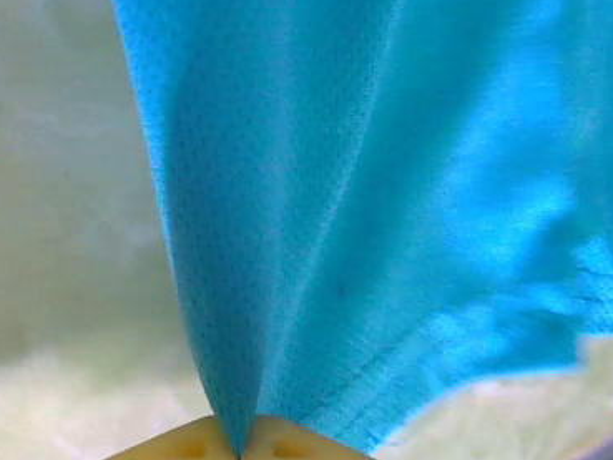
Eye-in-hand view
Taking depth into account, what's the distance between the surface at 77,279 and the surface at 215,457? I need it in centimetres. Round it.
4 cm
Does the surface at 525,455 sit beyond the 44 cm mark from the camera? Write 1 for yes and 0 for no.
0
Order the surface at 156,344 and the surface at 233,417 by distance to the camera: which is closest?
The surface at 233,417
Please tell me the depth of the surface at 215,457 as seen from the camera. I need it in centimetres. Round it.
8 cm
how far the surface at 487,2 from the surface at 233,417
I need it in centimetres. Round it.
9 cm
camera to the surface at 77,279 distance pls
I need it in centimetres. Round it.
10 cm
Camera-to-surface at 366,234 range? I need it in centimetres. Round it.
13 cm
